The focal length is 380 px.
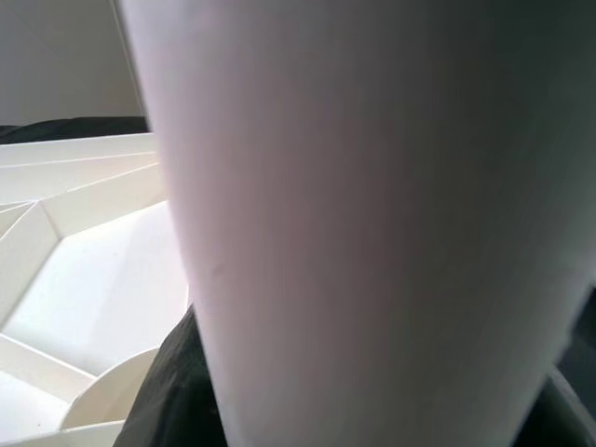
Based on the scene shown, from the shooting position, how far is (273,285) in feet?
0.198

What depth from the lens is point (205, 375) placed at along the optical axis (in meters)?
0.062

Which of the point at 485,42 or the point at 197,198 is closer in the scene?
the point at 485,42

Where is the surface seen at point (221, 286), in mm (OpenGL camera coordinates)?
(-13, -12, -67)

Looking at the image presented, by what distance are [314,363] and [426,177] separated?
0.114 ft

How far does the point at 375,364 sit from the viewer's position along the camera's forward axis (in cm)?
6.1

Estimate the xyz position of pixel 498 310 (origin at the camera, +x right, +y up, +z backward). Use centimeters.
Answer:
(3.1, -1.4, -5.8)

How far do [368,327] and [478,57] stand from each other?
4.0 cm

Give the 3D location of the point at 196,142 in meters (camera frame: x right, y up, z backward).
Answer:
(-0.017, 0.013, -0.065)

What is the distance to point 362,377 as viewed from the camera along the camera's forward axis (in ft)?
0.202

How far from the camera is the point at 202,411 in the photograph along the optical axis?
6.0 cm

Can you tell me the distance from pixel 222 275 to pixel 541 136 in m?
0.052

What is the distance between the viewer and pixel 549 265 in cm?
5.8

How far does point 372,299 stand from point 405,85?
0.031 meters

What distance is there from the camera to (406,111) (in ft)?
0.160

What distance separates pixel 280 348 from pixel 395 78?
0.045 meters

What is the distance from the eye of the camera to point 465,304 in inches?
2.22

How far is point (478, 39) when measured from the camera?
0.046 m
